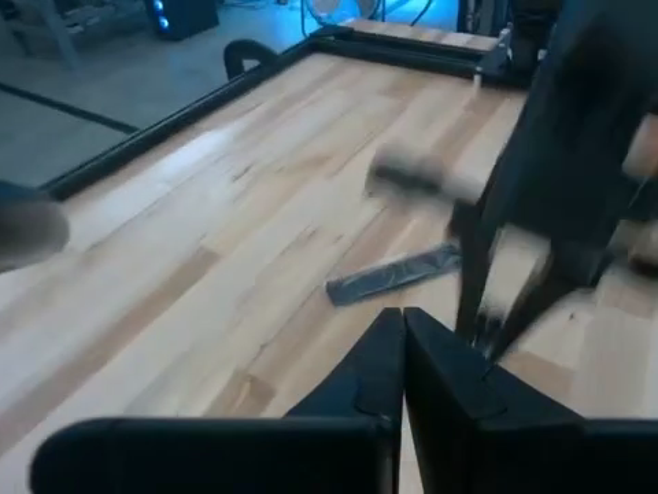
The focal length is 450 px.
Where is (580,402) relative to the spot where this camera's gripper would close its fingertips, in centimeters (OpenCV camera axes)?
(15.2, 8.6, 17.9)

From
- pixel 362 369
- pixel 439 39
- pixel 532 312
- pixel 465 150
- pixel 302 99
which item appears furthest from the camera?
pixel 439 39

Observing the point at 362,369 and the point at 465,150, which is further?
the point at 465,150

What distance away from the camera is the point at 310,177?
1.688 feet

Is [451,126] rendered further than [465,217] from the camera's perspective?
Yes

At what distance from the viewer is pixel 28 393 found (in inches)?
13.41

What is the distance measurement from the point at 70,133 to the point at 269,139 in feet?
8.115

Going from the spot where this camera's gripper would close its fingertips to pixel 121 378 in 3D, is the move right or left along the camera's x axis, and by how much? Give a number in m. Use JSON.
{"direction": "left", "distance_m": 0.173}

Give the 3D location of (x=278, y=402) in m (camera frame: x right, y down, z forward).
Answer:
(-0.034, 0.109, 0.313)

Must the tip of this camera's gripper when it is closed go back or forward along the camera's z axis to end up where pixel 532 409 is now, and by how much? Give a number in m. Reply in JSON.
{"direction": "back", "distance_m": 0.051}

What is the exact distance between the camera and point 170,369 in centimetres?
34.3

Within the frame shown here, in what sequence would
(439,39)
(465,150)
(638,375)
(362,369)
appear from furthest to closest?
(439,39)
(465,150)
(638,375)
(362,369)

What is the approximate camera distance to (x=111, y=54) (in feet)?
11.114

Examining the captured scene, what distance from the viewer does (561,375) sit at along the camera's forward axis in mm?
303

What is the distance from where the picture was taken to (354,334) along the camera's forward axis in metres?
0.349

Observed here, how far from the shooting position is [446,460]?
6.8 cm

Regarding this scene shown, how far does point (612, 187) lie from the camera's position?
15.6 cm

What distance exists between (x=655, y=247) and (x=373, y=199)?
0.900 feet

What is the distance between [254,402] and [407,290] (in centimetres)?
15.2

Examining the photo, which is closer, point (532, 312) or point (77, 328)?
point (532, 312)

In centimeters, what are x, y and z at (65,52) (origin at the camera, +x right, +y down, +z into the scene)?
(-187.2, -138.4, 332.8)

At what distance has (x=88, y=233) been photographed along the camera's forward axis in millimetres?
474

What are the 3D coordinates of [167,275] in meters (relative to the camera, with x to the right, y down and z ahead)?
(-0.146, 0.026, 0.418)

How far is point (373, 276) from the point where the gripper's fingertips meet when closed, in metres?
0.282

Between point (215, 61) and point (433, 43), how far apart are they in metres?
2.744

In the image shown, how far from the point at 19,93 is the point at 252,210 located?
333.3 centimetres

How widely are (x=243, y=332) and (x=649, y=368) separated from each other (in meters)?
0.306
